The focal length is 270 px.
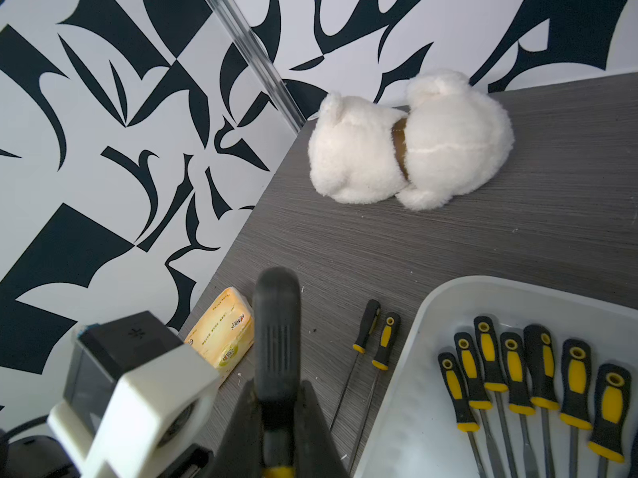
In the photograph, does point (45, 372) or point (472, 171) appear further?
point (45, 372)

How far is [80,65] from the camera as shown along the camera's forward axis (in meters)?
0.391

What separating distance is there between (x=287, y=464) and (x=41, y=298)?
583mm

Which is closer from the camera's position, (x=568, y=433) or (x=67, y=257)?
(x=568, y=433)

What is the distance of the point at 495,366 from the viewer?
0.844 ft

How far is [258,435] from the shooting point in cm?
7.1

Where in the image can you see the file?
[276,323]

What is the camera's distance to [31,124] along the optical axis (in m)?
0.360

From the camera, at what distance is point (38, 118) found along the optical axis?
0.365 metres

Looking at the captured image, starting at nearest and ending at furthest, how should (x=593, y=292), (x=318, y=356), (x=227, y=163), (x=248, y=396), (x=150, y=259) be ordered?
(x=248, y=396)
(x=593, y=292)
(x=318, y=356)
(x=150, y=259)
(x=227, y=163)

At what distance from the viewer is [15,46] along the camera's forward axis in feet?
1.098

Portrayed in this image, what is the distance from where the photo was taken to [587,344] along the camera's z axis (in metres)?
0.243

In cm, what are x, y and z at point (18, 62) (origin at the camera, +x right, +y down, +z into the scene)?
(-44.4, -24.5, 33.9)

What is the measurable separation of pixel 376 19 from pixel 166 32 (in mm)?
380

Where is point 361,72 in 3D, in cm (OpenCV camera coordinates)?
(7.6, -29.6, 53.0)

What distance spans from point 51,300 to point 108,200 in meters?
0.194

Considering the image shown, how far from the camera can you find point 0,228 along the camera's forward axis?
1.163 feet

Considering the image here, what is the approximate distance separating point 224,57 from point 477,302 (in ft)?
2.058
